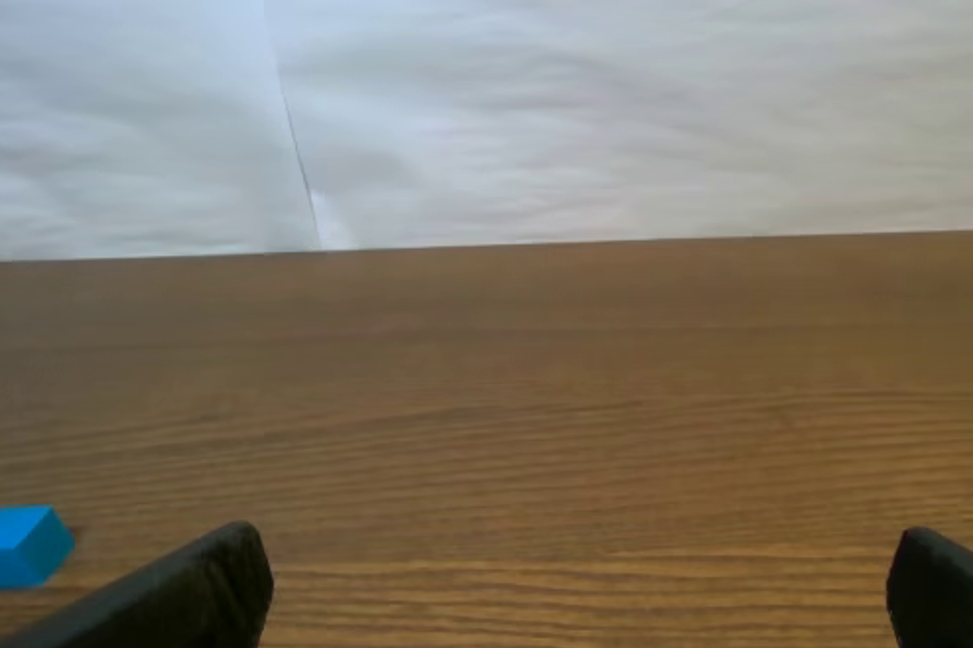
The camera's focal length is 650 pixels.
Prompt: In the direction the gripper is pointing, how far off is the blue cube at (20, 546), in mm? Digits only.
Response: 144

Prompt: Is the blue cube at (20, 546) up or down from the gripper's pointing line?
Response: down

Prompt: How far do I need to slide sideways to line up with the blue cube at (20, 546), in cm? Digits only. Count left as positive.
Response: +26.3

